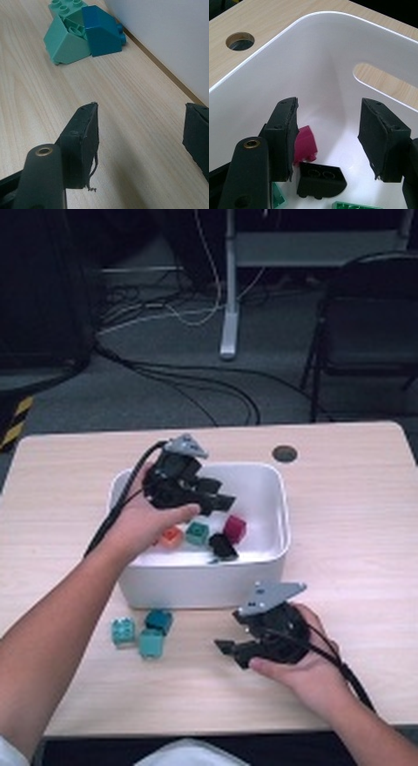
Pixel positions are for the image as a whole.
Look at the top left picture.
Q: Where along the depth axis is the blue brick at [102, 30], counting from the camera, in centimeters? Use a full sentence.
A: From the lens, the blue brick at [102, 30] is about 15.8 centimeters away.
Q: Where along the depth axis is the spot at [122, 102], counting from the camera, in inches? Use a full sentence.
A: From the viewpoint of this photo, the spot at [122, 102] is 6.0 inches away.
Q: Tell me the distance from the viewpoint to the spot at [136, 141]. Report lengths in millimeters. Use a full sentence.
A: In camera coordinates, the spot at [136, 141] has a depth of 133 millimeters.
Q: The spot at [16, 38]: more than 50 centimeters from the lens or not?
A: Nope
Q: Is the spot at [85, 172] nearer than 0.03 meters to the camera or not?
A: Nope
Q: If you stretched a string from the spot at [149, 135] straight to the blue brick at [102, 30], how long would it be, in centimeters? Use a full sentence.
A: The vector from the spot at [149, 135] to the blue brick at [102, 30] has a length of 9.4 centimeters.
